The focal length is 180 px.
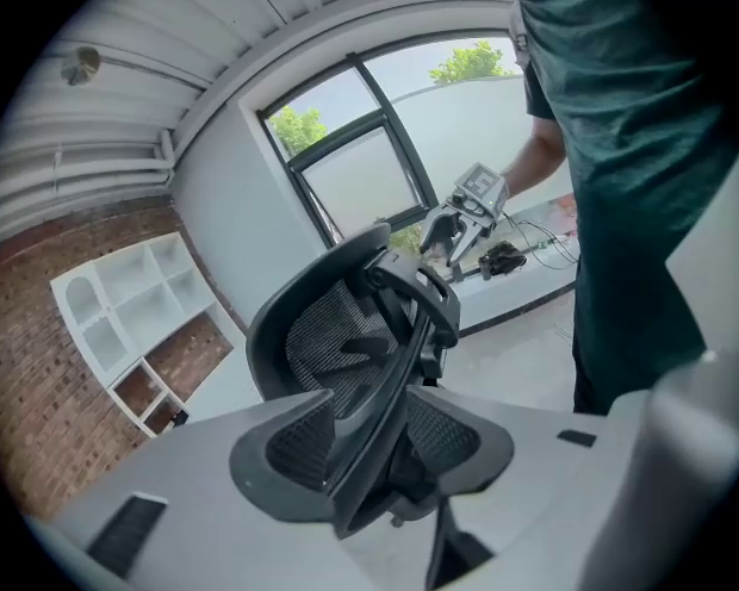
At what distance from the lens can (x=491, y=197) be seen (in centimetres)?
24.9

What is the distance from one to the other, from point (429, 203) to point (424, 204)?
0.126 feet

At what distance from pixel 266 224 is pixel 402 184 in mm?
1112

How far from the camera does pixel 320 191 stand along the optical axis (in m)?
1.362

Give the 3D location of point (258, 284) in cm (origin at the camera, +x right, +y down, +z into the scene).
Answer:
(-99.7, -10.1, 145.5)

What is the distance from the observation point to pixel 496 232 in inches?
51.46

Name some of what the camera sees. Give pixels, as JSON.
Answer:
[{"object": "mesh backrest", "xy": [341, 336]}]

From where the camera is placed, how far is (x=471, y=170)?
0.262 metres

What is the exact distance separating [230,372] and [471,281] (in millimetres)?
2005

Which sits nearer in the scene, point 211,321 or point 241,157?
point 241,157

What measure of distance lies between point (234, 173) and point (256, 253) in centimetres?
68.5

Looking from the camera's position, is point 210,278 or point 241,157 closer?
point 241,157

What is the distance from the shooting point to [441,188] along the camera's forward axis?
1199mm

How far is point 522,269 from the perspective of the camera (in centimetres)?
115.0

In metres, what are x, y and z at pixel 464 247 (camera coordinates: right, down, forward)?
(0.170, -0.087, 0.296)

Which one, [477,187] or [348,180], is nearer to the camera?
[477,187]

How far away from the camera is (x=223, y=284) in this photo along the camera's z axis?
1.488 metres

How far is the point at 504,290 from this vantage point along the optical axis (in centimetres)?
120.1
